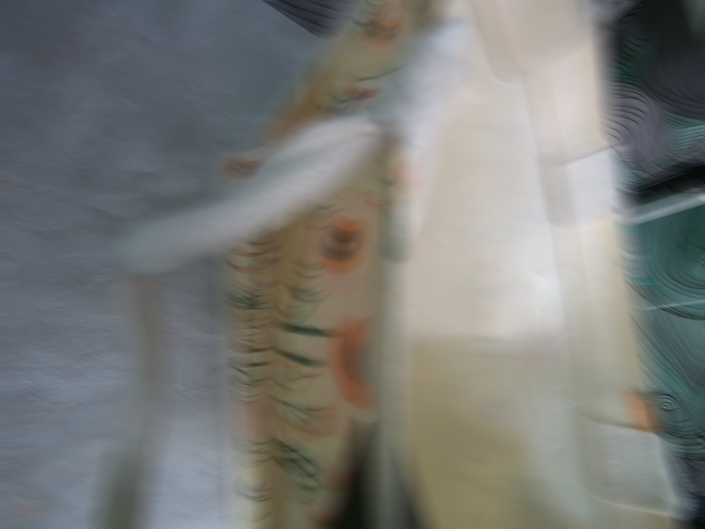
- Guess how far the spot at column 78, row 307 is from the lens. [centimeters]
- 27 centimeters
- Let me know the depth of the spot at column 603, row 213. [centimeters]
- 18 centimeters
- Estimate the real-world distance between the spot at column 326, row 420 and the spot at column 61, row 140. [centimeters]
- 35 centimeters
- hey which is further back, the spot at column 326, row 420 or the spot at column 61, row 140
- The spot at column 61, row 140
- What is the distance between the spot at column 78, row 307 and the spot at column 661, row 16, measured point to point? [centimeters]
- 79 centimeters
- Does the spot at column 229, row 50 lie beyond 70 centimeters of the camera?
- No
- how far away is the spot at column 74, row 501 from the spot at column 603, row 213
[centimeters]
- 43 centimeters
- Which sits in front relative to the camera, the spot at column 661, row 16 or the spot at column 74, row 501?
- The spot at column 74, row 501
